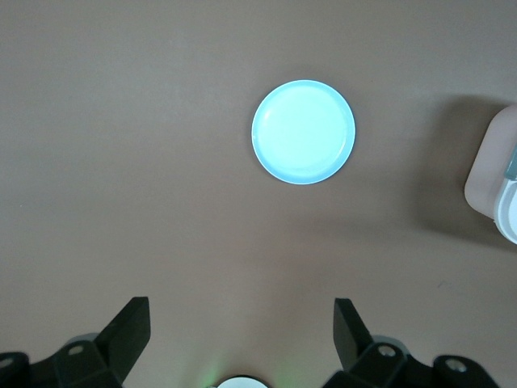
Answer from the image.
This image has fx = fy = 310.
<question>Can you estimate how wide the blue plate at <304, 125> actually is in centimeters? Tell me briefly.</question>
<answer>About 18.6 cm across.</answer>
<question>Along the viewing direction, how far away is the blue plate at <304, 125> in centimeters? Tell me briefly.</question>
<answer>It's 57.5 cm away.</answer>
